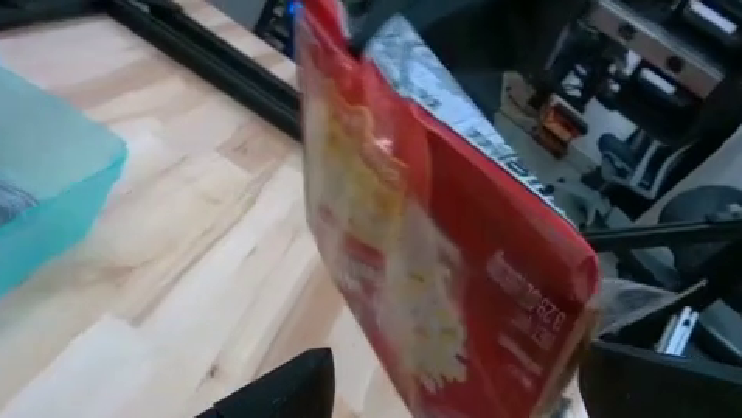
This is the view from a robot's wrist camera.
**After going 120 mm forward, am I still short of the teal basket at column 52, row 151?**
yep

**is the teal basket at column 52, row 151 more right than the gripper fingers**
nope

